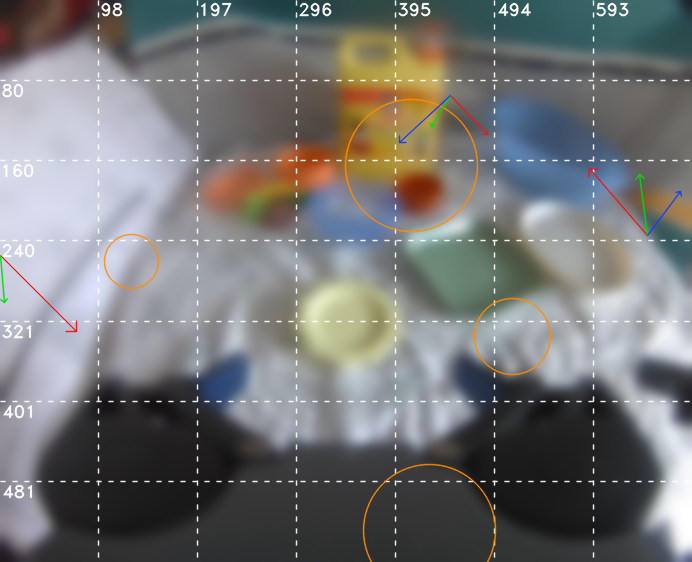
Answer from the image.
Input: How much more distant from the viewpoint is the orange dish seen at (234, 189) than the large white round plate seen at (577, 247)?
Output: about 102 millimeters
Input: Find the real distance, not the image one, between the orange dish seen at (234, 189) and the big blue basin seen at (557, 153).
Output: about 627 millimeters
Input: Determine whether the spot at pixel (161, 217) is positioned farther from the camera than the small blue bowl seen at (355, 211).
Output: yep
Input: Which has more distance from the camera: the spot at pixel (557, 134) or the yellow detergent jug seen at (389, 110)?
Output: the spot at pixel (557, 134)
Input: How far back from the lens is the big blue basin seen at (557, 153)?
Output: about 527 millimeters
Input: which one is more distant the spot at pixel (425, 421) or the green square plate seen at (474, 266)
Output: the green square plate seen at (474, 266)
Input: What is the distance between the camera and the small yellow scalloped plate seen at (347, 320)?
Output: about 305 millimeters
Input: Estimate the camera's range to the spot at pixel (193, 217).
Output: about 441 millimeters
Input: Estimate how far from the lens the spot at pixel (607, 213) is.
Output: about 432 millimeters
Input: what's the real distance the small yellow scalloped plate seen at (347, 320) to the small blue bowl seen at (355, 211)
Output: about 168 millimeters
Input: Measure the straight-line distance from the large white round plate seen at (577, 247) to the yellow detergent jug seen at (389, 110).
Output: about 333 millimeters
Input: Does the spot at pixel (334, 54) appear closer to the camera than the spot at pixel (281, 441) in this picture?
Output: nope
